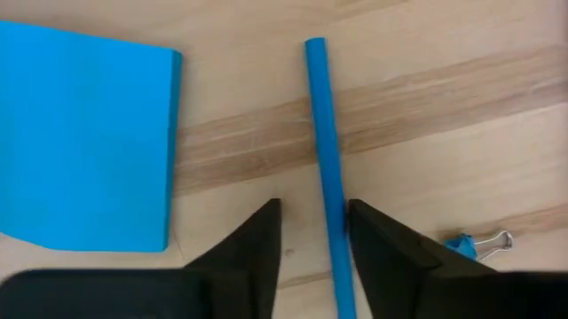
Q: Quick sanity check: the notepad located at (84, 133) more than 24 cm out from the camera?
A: no
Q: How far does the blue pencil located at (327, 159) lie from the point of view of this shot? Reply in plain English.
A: The blue pencil located at (327, 159) sits about 10.2 cm away.
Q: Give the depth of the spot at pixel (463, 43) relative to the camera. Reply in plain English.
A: Maybe 9.6 cm.
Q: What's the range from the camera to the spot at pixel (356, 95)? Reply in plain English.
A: Roughly 10.1 cm.
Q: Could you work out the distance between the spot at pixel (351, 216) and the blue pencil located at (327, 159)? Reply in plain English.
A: About 2.1 cm.
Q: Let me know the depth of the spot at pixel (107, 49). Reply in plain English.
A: About 9.3 cm.
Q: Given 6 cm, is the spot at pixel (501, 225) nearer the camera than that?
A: no
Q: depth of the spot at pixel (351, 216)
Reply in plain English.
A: Close to 9.8 cm.
